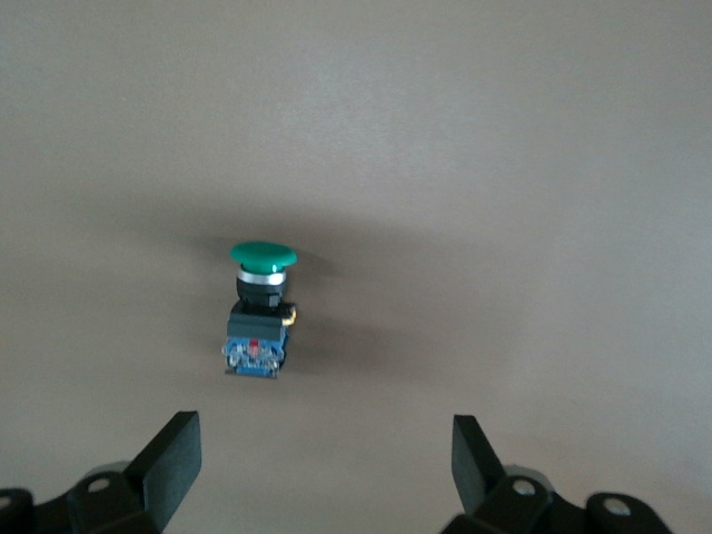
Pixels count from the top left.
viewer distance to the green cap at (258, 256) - 0.249 m.
